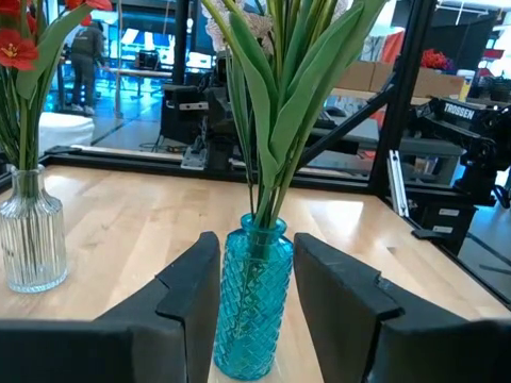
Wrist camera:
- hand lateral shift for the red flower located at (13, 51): 17 centimetres to the left
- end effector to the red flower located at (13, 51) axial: 18 centimetres
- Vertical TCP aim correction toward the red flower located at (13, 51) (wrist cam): Up
